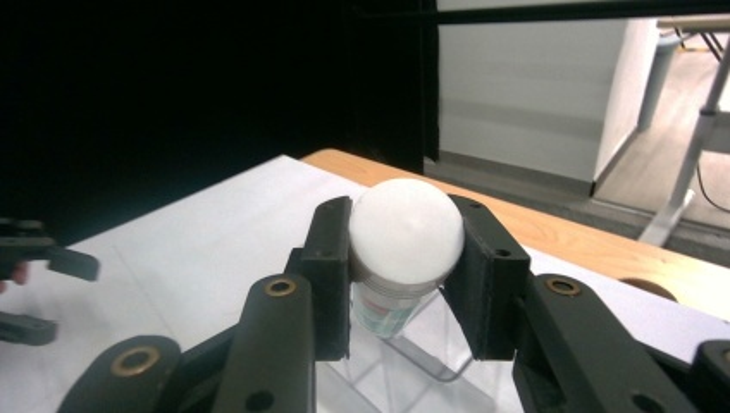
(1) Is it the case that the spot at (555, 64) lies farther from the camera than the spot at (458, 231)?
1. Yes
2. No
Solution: 1
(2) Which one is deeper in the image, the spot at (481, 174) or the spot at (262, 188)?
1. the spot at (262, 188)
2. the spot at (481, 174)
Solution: 2
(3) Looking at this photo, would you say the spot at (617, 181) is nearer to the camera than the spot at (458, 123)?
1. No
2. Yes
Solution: 2
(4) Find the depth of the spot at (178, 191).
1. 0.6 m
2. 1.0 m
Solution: 2
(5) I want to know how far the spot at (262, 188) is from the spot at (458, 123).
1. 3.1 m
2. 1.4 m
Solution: 2
